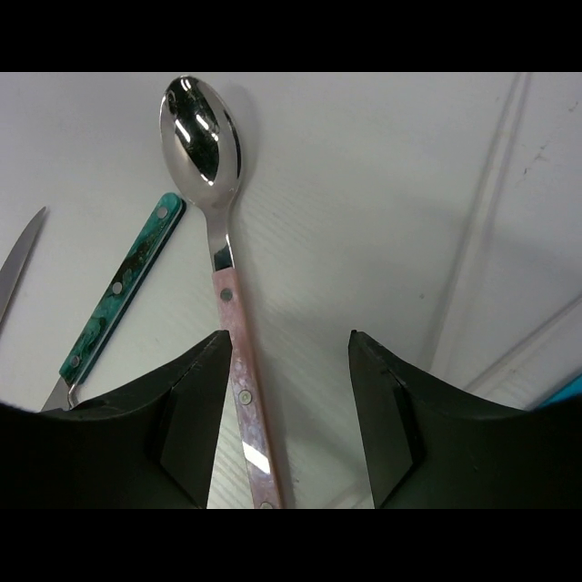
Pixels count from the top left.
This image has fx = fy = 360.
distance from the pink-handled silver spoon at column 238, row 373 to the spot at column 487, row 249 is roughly 4.6 inches
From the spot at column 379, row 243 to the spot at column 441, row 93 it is 2.8 inches.
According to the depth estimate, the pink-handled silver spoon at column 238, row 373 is 6.3 inches from the camera.
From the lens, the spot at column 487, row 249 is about 5.5 inches away.
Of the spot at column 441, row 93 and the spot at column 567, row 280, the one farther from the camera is the spot at column 441, row 93.
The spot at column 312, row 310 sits 6.3 inches from the camera.
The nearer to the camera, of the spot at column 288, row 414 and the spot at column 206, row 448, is the spot at column 206, row 448.
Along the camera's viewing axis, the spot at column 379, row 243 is 6.0 inches out.
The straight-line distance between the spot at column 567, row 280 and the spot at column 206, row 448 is 5.5 inches.
